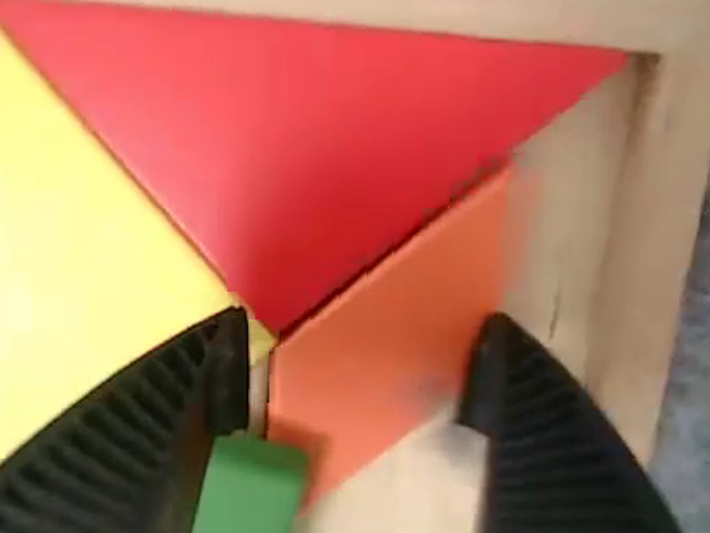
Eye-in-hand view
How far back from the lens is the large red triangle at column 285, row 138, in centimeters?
11.7

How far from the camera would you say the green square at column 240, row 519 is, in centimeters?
12.7

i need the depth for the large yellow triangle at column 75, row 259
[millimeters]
123

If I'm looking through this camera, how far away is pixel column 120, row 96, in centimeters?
11.5

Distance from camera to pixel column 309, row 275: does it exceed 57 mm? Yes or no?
Yes.

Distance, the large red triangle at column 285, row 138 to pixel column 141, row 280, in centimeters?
3.3

